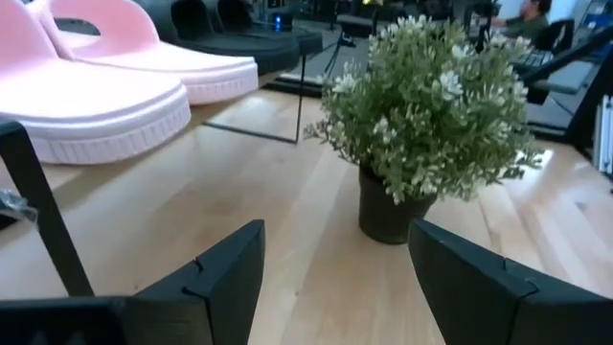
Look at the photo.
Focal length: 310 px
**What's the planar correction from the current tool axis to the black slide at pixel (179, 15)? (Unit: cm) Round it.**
left: 15 centimeters / up: 11 centimeters

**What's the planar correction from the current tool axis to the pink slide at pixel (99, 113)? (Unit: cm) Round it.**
left: 11 centimeters / up: 3 centimeters

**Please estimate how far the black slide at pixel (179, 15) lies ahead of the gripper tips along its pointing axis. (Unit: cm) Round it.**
about 28 centimeters

